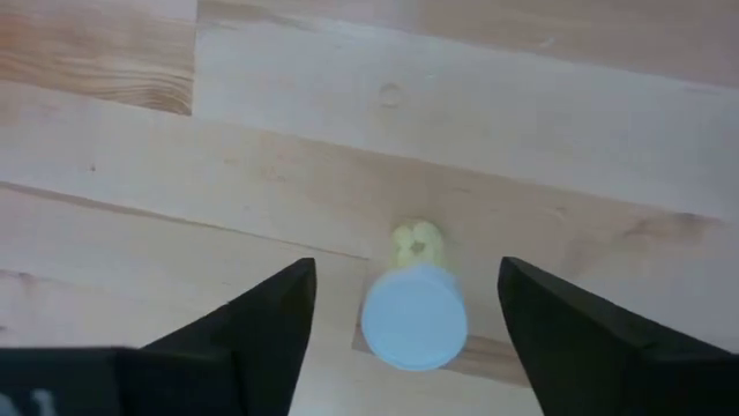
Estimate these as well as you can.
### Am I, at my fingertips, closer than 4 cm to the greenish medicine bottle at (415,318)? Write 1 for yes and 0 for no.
1

